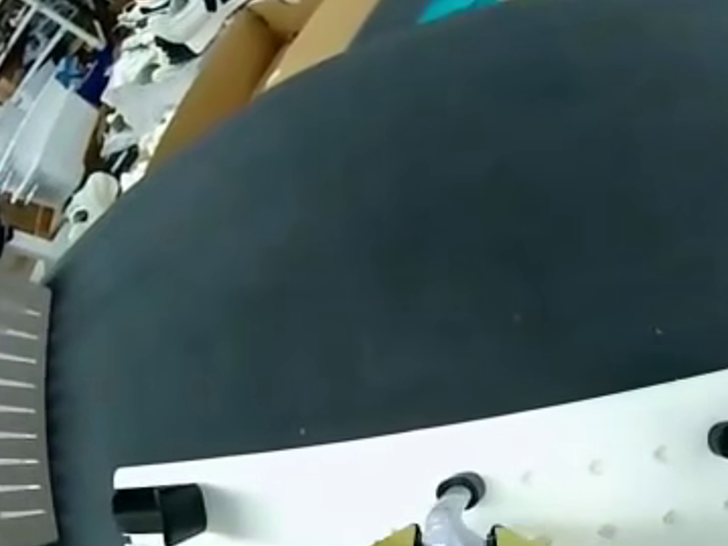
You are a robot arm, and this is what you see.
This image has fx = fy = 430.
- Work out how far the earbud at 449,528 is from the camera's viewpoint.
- 7.5 cm
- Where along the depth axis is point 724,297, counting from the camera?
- 9.8 cm
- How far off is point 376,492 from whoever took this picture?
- 12.4 cm
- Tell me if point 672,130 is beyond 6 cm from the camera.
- yes
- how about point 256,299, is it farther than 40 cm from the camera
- no
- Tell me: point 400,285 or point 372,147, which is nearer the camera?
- point 400,285
